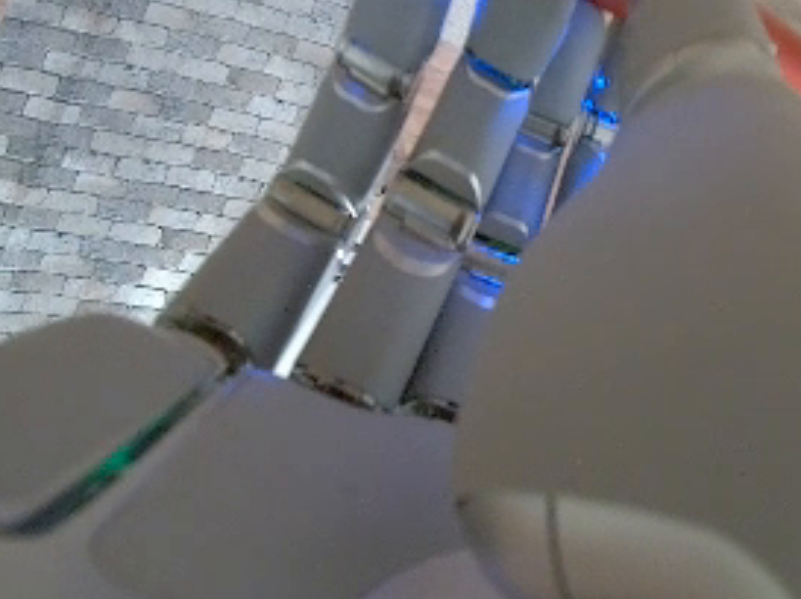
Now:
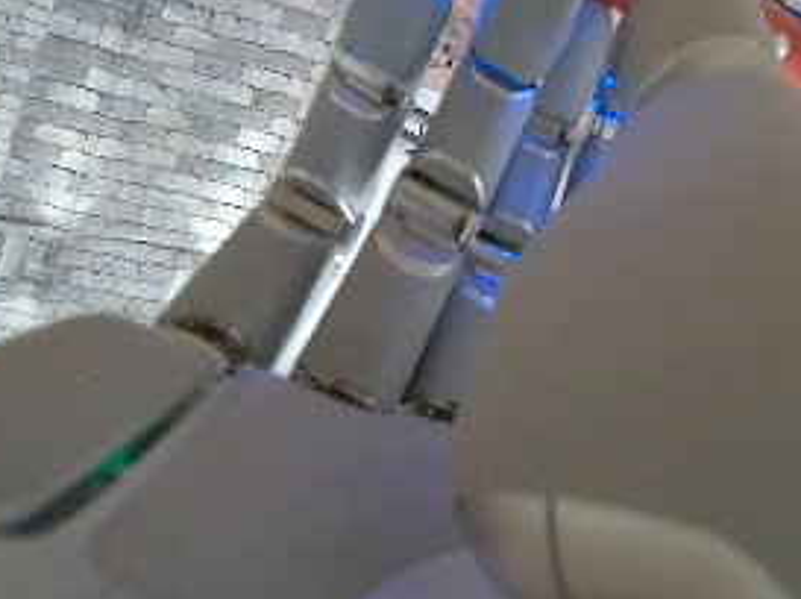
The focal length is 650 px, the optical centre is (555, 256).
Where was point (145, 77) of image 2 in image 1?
[41, 226]
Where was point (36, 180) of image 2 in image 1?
out of view
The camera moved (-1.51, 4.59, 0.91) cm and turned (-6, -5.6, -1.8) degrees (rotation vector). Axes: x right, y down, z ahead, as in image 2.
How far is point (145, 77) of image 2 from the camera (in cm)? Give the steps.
In image 1: (41, 226)
Lens distortion: small, but non-square pixels can throw off triangulation
Depth by eye: about 52.8 cm
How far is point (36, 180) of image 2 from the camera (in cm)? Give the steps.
In image 1: out of view, so can't triangulate
Depth by eye: about 51.6 cm
